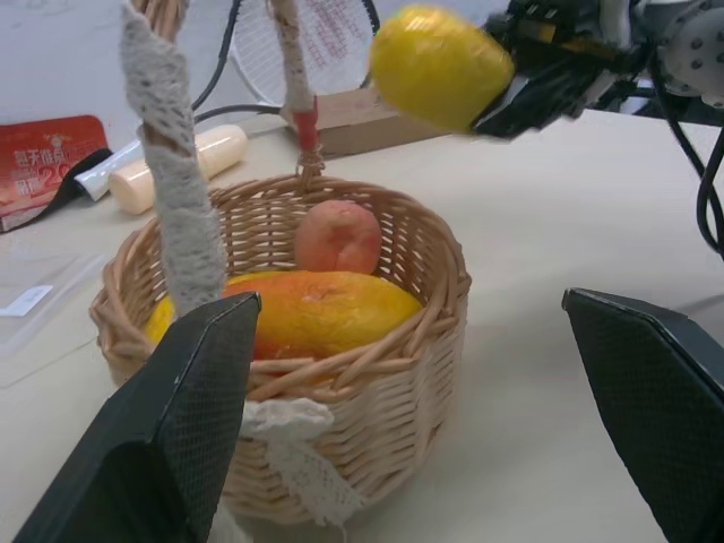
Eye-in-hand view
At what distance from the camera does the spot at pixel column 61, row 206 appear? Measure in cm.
56.8 centimeters, roughly.
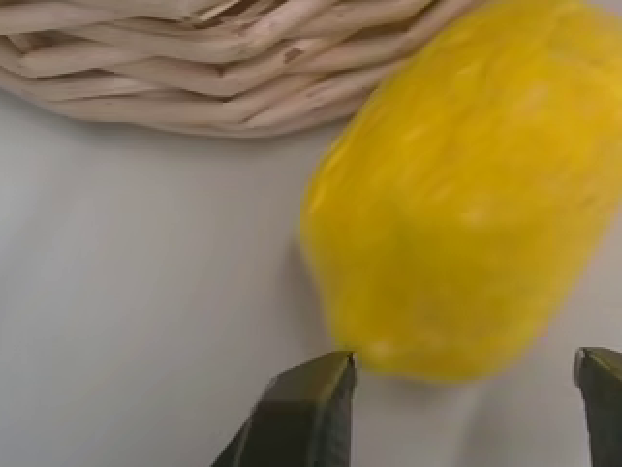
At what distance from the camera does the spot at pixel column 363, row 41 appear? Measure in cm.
13.6 centimeters, roughly.
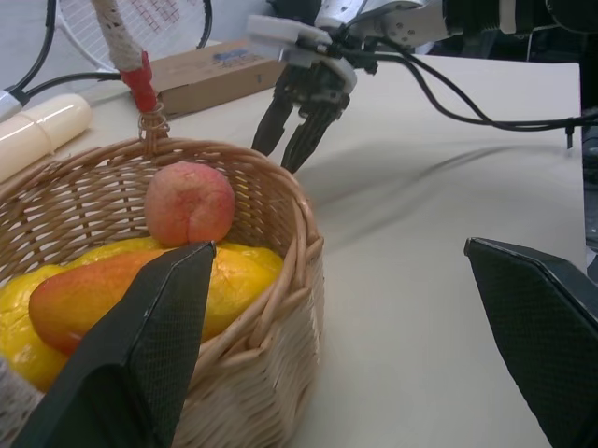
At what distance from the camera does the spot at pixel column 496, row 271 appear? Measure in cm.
8.7 centimeters, roughly.
